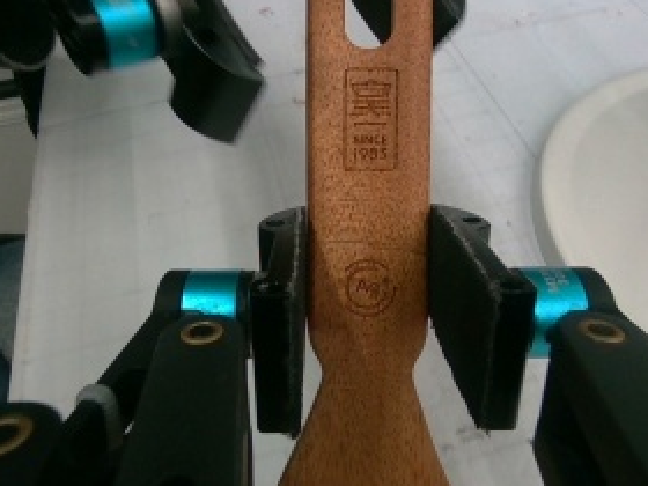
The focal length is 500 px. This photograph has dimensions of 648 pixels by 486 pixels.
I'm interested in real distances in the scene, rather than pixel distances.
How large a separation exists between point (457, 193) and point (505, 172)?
28mm

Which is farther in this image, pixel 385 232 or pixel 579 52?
pixel 579 52

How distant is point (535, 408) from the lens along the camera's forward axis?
0.593 ft

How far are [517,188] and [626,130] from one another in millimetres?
61

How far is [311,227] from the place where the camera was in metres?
0.091

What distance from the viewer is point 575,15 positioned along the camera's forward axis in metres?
0.315

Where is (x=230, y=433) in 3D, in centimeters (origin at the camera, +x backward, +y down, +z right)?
(-5.1, 1.9, -0.9)

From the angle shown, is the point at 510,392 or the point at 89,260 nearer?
the point at 510,392

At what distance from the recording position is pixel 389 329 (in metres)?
0.088

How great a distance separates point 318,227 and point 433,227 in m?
0.021

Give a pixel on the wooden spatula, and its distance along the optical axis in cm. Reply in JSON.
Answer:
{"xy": [371, 258], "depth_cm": 9.0}

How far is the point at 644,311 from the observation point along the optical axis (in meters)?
0.189

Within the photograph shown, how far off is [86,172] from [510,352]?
245 mm

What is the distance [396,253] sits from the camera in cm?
9.0

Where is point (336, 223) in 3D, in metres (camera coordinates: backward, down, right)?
(-0.090, -0.004, 0.002)

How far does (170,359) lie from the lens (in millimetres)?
63

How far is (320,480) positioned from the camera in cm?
8.2

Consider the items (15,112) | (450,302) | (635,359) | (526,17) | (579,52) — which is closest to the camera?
(635,359)
